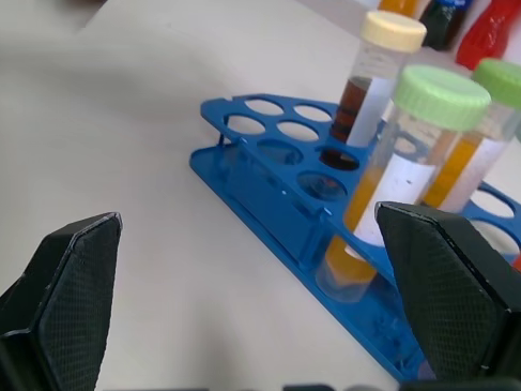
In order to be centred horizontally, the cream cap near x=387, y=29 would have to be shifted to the left.
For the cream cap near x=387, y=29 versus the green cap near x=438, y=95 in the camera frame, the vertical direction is up.
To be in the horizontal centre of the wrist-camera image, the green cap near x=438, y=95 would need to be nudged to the left.
